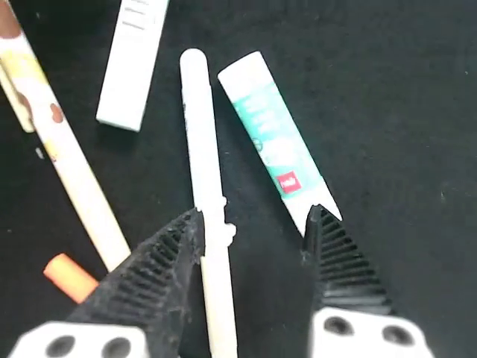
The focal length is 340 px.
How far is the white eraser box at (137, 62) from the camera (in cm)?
12.8
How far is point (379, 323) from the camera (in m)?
0.077
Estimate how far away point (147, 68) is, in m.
0.135
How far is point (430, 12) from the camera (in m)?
0.179
